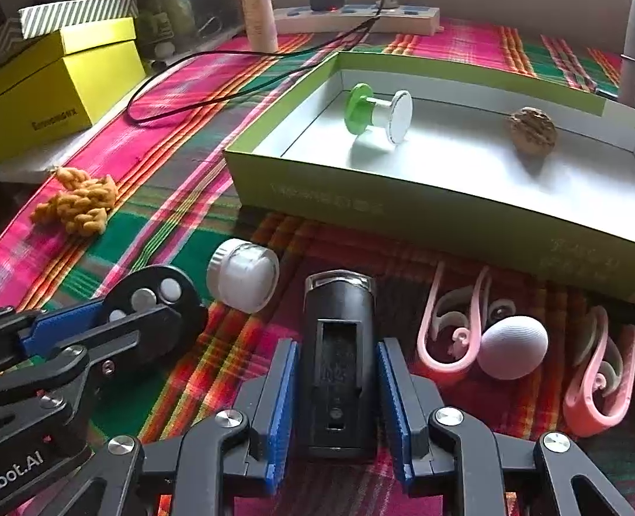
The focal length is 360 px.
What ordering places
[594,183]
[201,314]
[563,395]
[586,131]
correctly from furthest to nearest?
[586,131] > [594,183] > [201,314] > [563,395]

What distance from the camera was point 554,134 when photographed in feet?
0.549

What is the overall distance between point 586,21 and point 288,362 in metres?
0.631

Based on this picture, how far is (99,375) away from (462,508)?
4.16 inches

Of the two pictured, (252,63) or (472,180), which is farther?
(252,63)

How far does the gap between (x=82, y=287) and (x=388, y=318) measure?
0.546 feet

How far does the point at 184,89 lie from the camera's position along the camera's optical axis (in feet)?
1.095

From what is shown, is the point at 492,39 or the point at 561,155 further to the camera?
the point at 492,39

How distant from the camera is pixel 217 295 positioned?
13.9 centimetres

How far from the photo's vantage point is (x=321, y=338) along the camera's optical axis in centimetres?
11.0

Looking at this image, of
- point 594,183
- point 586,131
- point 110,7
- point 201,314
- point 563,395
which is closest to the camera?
point 563,395

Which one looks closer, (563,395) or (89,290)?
(563,395)

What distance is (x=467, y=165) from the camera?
18.6 cm

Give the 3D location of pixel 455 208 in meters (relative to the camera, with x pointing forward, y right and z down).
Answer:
(0.129, 0.052, -0.019)

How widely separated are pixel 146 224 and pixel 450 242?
16.7 centimetres

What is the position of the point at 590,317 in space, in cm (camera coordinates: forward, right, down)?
(10.7, 10.4, 2.3)

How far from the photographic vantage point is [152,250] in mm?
181

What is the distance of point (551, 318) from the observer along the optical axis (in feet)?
0.399

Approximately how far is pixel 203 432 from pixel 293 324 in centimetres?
7.2

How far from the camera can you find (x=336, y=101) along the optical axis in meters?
0.252

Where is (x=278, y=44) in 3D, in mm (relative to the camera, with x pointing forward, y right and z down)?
(397, -51, -269)

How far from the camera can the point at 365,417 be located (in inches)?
3.88

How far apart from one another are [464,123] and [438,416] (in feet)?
0.654
